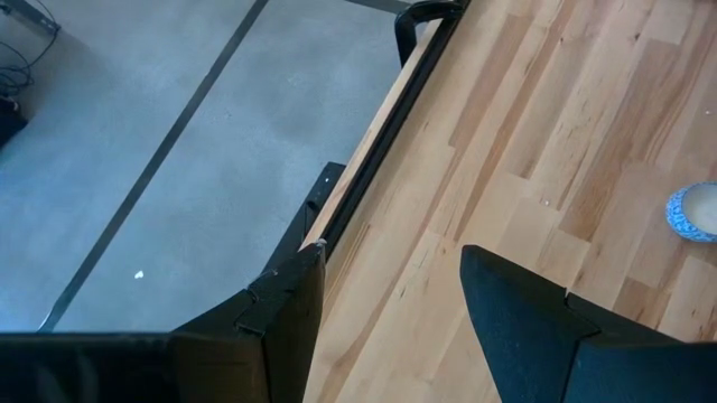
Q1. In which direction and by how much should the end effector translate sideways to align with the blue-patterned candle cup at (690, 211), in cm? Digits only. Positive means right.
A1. 33.8

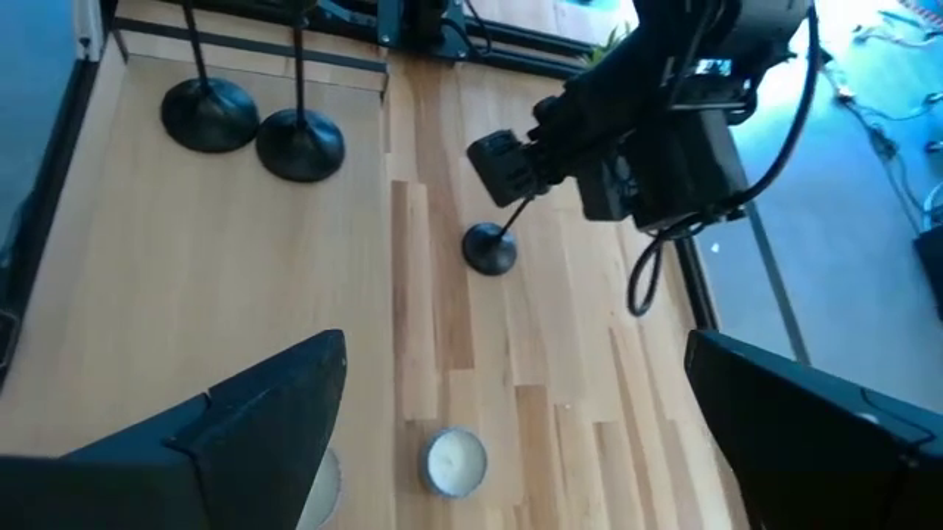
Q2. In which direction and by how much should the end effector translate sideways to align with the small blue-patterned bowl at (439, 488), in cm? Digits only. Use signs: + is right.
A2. -4.8

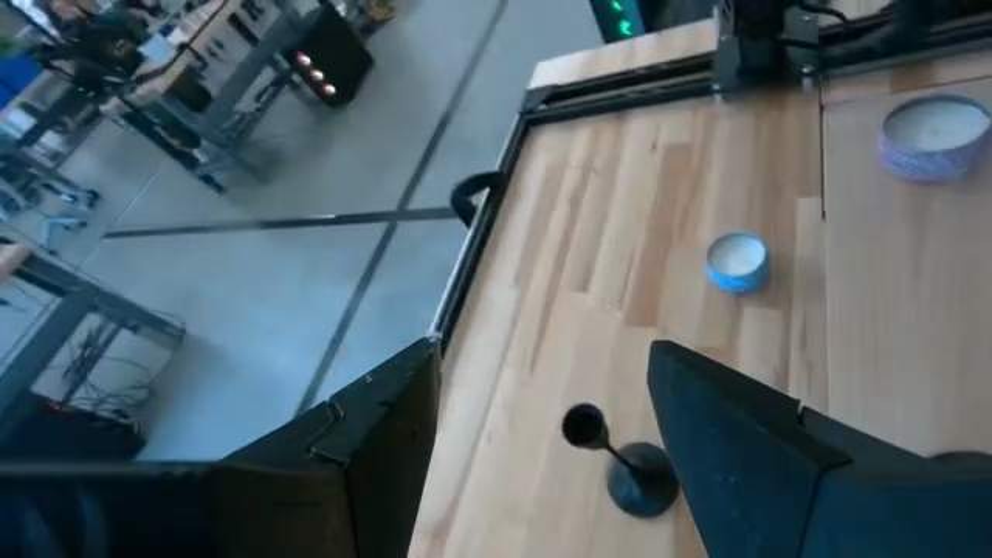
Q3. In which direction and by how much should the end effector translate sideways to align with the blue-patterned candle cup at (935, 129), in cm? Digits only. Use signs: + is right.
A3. 29.6

